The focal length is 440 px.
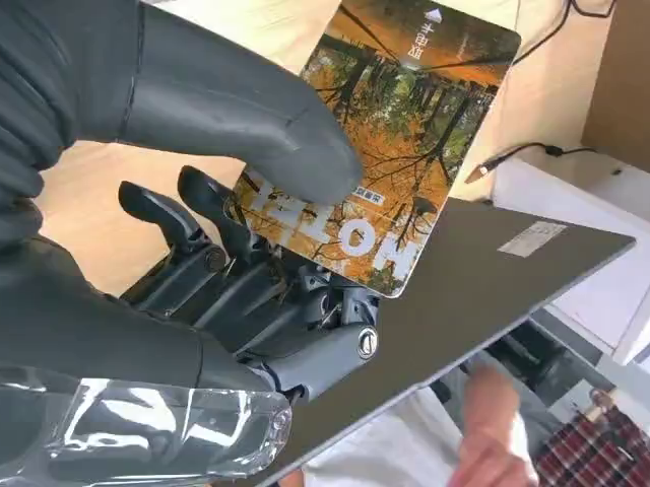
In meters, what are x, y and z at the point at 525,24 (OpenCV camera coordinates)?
(0.225, -0.245, 0.480)

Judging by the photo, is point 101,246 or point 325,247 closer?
point 325,247

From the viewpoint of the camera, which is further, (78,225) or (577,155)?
(577,155)

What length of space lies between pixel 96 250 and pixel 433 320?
277mm

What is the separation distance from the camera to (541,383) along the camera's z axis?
2.267 m

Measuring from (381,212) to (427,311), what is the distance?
225mm

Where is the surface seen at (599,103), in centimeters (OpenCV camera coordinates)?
(39.9, -20.3, 61.8)

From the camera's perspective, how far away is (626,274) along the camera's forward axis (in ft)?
1.569

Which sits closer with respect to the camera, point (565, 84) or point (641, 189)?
point (565, 84)

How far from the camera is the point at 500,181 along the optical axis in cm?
59.3

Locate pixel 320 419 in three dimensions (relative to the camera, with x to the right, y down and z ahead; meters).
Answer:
(-0.003, 0.107, 0.265)

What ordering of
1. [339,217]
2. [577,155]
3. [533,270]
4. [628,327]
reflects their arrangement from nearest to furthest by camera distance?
[339,217] → [533,270] → [628,327] → [577,155]

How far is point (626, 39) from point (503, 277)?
0.431 meters

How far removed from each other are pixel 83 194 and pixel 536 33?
0.500m

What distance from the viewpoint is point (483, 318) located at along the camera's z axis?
0.303m

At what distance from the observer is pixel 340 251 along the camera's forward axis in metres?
0.124

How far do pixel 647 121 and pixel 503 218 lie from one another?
0.325 meters

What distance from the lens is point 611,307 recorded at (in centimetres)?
51.0

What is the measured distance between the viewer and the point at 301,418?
27.0 cm

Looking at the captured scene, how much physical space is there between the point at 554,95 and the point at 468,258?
13.30 inches

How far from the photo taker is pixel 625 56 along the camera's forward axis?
1.823ft

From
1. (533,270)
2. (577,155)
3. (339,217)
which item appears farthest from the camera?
(577,155)

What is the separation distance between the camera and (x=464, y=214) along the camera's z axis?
0.466 m
